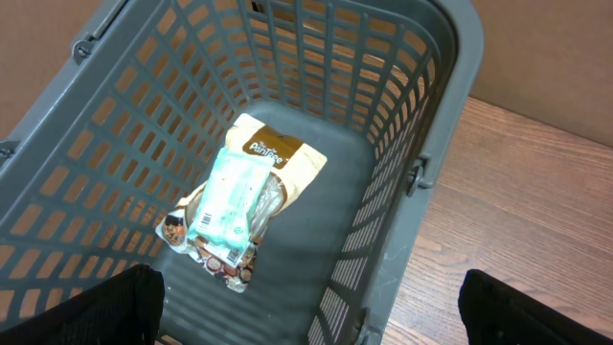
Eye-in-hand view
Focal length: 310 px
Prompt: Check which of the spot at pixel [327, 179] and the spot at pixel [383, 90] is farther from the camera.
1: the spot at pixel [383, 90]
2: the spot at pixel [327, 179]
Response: 2: the spot at pixel [327, 179]

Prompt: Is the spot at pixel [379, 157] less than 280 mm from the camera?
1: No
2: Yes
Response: 1: No

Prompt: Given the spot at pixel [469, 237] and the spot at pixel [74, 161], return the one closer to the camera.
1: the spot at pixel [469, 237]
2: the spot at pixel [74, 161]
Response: 2: the spot at pixel [74, 161]

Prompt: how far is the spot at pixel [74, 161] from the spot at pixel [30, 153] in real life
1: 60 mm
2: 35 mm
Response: 2: 35 mm

